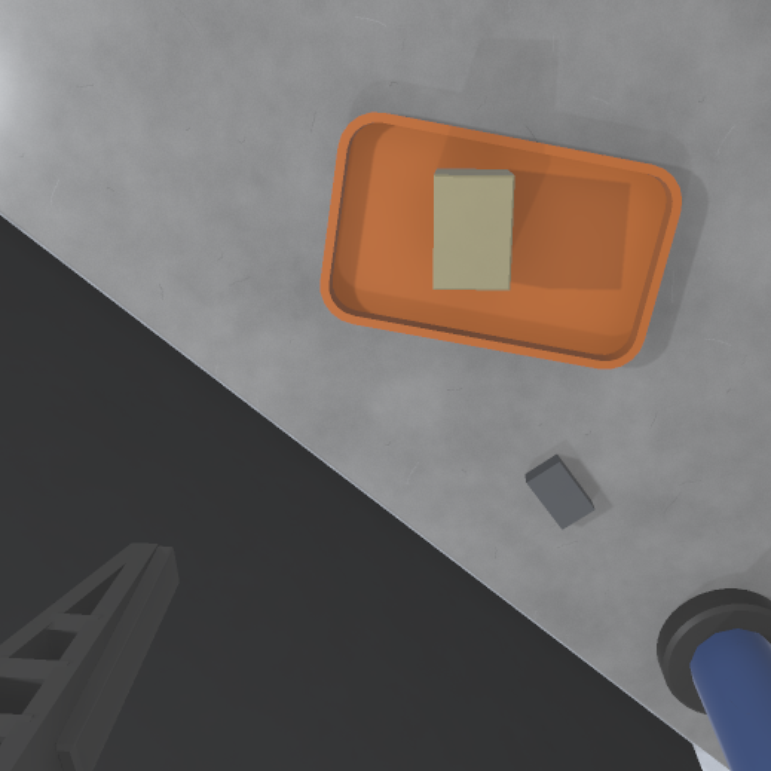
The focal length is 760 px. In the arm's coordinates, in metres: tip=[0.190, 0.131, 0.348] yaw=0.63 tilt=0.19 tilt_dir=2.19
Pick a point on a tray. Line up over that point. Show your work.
Tray: pixel (560, 256)
Where the gripper would land: (470, 262)
Gap right in the picture ≈ 0.053 m
Gap up in the picture ≈ -0.002 m
Picture right, in the arm's axes = (cos(yaw), sin(yaw)) = (cos(0.63), sin(0.63)) = (0.808, 0.589)
Picture up, in the arm's axes = (-sin(yaw), cos(yaw)) = (-0.589, 0.808)
Move = gap right · picture right + gap up · picture up = 0.053 · (0.808, 0.589) + (-0.002) · (-0.589, 0.808) = (0.044, 0.030) m
New position = tip + move = (0.190, 0.131) + (0.044, 0.030) = (0.234, 0.161) m
Distance to move = √(0.044² + 0.030²) = 0.053 m
Lined up before moving (within 0.02 m)? 0.053 ≥ 0.02, so no
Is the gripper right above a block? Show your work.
Block: pixel (473, 229)
Where the gripper would land: (470, 262)
Gap right in the picture ≈ 0.000 m
Gap up in the picture ≈ 0.017 m
Picture right, in the arm's axes = (cos(yaw), sin(yaw)) = (cos(0.63), sin(0.63)) = (0.808, 0.589)
Picture up, in the arm's axes = (-sin(yaw), cos(yaw)) = (-0.589, 0.808)
Move = gap right · picture right + gap up · picture up = 0.000 · (0.808, 0.589) + 0.017 · (-0.589, 0.808) = (-0.010, 0.014) m
New position = tip + move = (0.190, 0.131) + (-0.010, 0.014) = (0.180, 0.145) m
Distance to move = √((-0.010)² + 0.014²) = 0.017 m
Lined up (within 0.02 m)? 0.017 < 0.02, so yes
